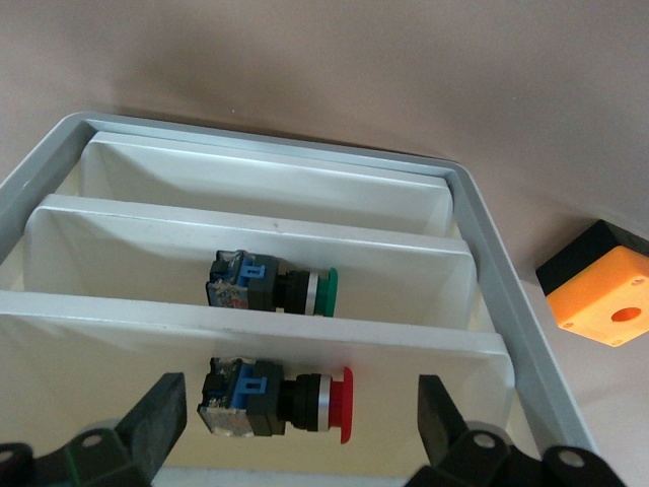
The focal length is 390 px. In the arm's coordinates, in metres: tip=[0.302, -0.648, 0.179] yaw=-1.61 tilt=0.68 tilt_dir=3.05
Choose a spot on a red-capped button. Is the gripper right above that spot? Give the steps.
Red-capped button: pixel (279, 398)
Spot straight below the gripper: (307, 335)
Gap right in the image ~ -0.016 m
Gap up in the image ~ -0.036 m
Image right, in the arm's axes = (cos(yaw), sin(yaw)) = (cos(-1.61), sin(-1.61)) = (-0.039, -0.999)
Image up, in the arm's axes = (-sin(yaw), cos(yaw)) = (0.999, -0.039)
Move = gap right * image right + gap up * image up = -0.016 * (-0.039, -0.999) + (-0.036) * (0.999, -0.039) = (-0.035, 0.017) m
New position = tip + move = (0.302, -0.648) + (-0.035, 0.017) = (0.267, -0.631) m
Distance to move = sqrt((-0.035)**2 + 0.017**2) = 0.039 m
Lined up (within 0.02 m)? 0.039 >= 0.02, so no
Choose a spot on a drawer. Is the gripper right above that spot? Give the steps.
Drawer: pixel (102, 345)
Spot straight below the gripper: (307, 335)
Gap right in the image ~ -0.100 m
Gap up in the image ~ -0.006 m
Image right, in the arm's axes = (cos(yaw), sin(yaw)) = (cos(-1.61), sin(-1.61)) = (-0.039, -0.999)
Image up, in the arm's axes = (-sin(yaw), cos(yaw)) = (0.999, -0.039)
Move = gap right * image right + gap up * image up = -0.100 * (-0.039, -0.999) + (-0.006) * (0.999, -0.039) = (-0.002, 0.100) m
New position = tip + move = (0.302, -0.648) + (-0.002, 0.100) = (0.300, -0.548) m
Distance to move = sqrt((-0.002)**2 + 0.100**2) = 0.100 m
Lined up (within 0.02 m)? 0.100 >= 0.02, so no
